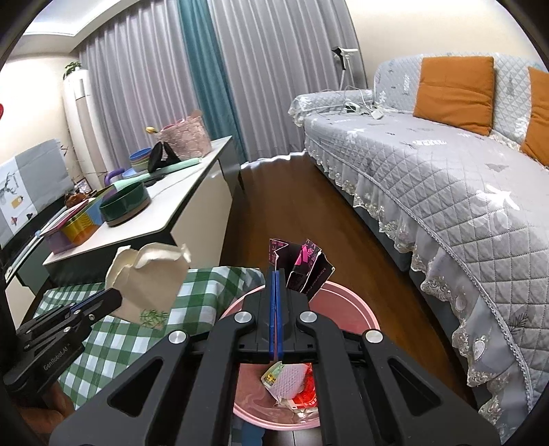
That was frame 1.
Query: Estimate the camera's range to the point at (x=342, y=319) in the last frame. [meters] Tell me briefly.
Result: Its depth is about 0.322 m.
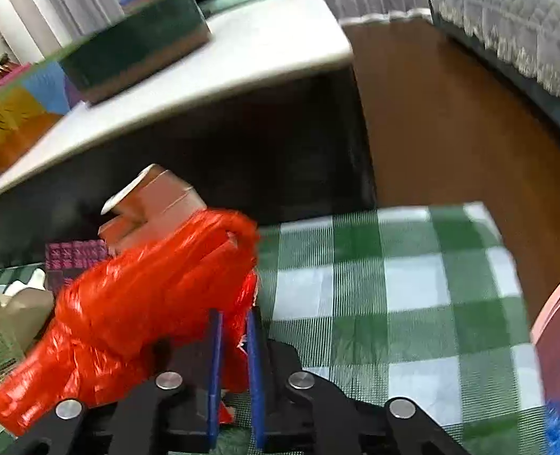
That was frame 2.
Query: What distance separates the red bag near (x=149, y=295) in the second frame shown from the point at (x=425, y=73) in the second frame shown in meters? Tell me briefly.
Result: Best guess: 1.201 m.
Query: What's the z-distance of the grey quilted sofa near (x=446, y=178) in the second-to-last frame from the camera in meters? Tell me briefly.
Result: It's about 0.289 m away.
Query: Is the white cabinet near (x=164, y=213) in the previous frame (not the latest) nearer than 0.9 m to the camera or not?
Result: yes
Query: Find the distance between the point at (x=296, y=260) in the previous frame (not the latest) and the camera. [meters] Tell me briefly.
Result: Depth: 0.136 m.
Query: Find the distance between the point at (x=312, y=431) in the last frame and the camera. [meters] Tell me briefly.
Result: About 0.060 m.
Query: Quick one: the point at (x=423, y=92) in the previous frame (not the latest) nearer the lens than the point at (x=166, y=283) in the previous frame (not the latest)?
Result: no
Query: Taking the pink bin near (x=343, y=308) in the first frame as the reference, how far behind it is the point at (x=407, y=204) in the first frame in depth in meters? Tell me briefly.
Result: By about 0.119 m.
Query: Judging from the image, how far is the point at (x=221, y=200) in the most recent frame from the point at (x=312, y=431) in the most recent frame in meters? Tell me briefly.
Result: About 0.158 m apart.
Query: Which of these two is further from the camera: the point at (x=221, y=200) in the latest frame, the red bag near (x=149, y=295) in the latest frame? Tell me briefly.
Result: The point at (x=221, y=200) in the latest frame, I'd say.
